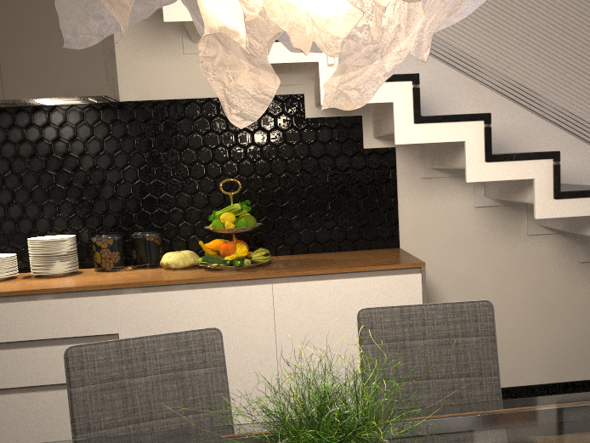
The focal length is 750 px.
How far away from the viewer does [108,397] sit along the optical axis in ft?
6.73

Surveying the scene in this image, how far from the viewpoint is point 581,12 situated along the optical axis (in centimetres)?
301

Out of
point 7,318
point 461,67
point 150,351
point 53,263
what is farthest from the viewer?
point 53,263

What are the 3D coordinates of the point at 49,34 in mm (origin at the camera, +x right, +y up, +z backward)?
(-1084, 827, -3478)

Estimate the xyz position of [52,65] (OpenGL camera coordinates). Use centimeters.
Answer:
(-108, 69, -349)

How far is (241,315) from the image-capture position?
3368 mm

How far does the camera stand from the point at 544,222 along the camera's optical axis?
3912 mm

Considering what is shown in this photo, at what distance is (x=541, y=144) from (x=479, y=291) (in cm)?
86

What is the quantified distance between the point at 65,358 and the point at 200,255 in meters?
1.91

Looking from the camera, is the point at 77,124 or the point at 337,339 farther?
the point at 77,124

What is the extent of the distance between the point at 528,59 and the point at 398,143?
619 millimetres

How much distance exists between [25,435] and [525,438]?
7.98 feet

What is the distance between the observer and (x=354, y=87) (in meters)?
1.44

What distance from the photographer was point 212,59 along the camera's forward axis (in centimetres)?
146

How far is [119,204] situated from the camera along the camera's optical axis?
12.8ft

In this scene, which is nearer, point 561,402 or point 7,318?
point 561,402

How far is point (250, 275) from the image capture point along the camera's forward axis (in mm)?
3356

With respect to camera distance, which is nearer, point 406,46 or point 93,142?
point 406,46

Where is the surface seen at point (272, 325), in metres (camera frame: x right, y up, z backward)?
(-0.10, -0.47, -3.38)

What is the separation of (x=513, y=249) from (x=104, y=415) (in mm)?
2658

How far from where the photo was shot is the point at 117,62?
12.7ft

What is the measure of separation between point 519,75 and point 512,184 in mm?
675

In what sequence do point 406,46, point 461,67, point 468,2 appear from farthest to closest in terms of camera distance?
point 461,67
point 468,2
point 406,46
